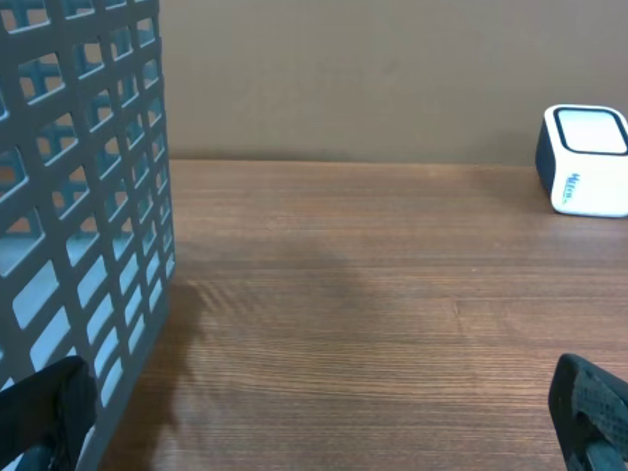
Could you tell me how far to the left or right the basket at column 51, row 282 is from the fingers?
[A] 4.2 inches right [B] 4.2 inches left
[B] 4.2 inches left
how far do I still have to push forward to be even with the basket
[A] 3.1 inches [B] 1.6 inches [C] 6.2 inches [D] 0.8 inches
[A] 3.1 inches
